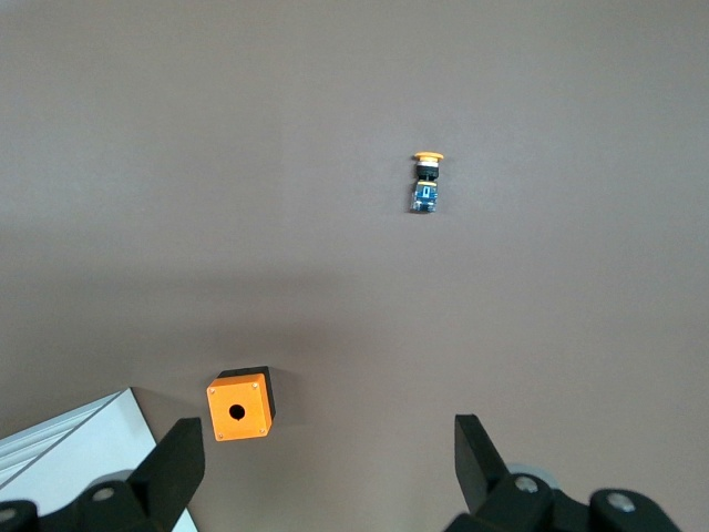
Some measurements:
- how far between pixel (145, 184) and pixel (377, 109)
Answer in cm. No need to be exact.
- 34 cm
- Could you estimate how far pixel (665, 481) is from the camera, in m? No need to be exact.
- 0.65 m
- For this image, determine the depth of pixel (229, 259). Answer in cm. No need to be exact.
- 61 cm
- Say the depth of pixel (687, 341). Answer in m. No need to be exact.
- 0.62 m
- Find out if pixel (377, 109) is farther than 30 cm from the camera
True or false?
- true
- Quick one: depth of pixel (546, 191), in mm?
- 594 mm
